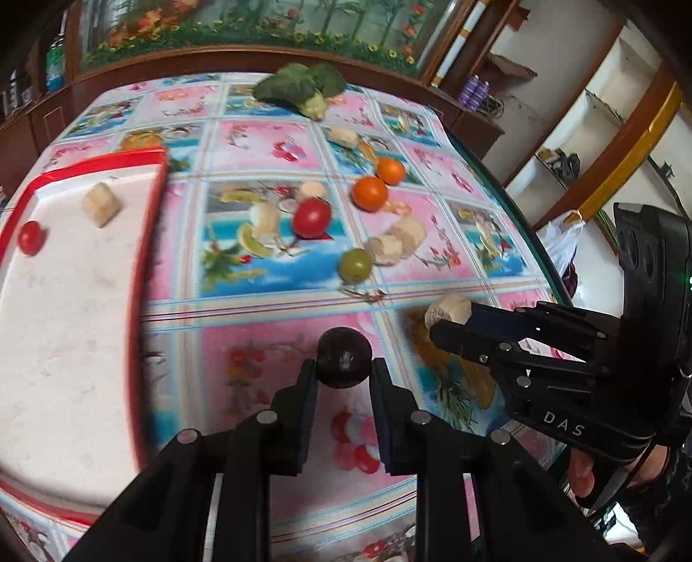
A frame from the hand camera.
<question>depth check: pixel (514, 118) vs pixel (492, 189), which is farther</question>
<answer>pixel (514, 118)</answer>
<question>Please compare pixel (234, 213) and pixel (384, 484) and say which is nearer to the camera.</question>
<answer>pixel (384, 484)</answer>
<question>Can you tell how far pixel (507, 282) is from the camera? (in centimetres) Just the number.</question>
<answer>28.0</answer>
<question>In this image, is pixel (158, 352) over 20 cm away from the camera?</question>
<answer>no</answer>
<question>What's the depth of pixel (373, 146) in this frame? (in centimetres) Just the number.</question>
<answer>33.8</answer>
